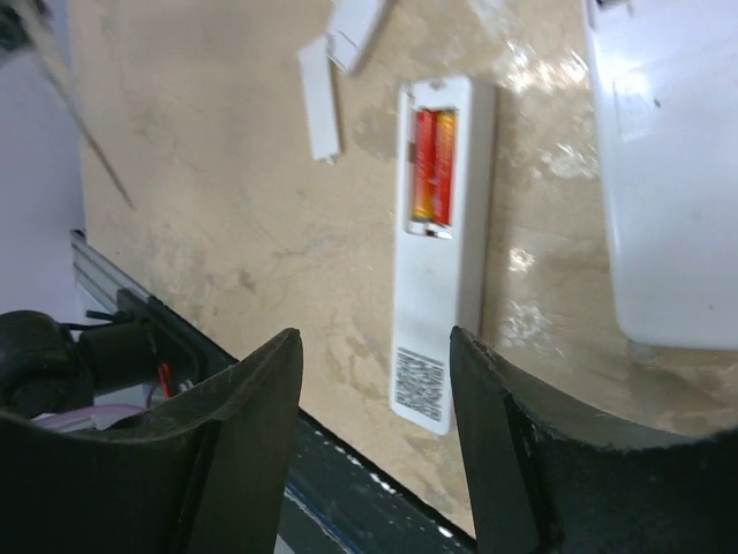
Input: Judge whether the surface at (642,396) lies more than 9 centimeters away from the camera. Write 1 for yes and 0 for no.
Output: 1
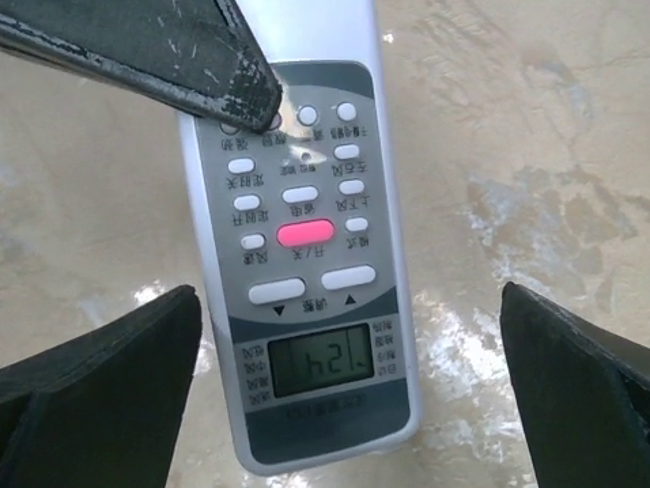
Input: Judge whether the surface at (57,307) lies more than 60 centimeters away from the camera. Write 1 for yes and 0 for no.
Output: 0
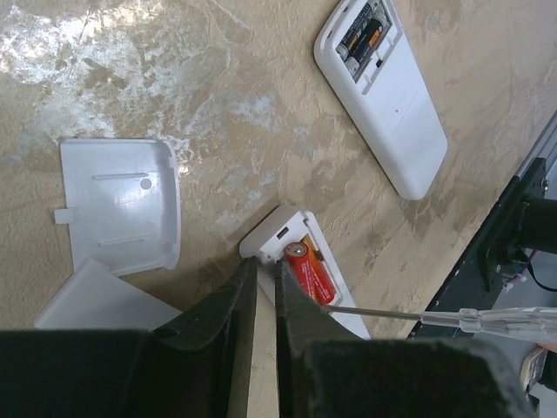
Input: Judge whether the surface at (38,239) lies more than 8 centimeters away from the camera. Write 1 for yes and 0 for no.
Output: 1
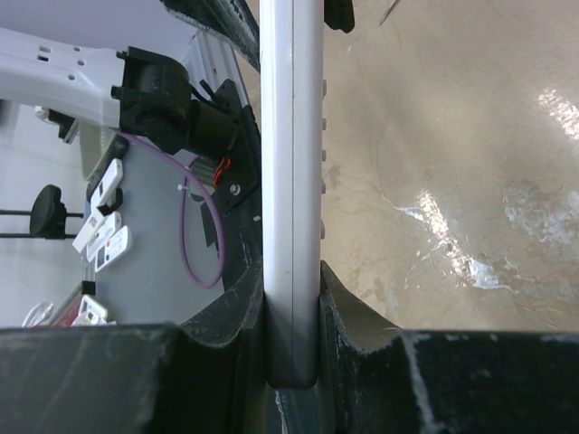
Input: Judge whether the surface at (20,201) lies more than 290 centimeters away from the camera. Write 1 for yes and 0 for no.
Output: 0
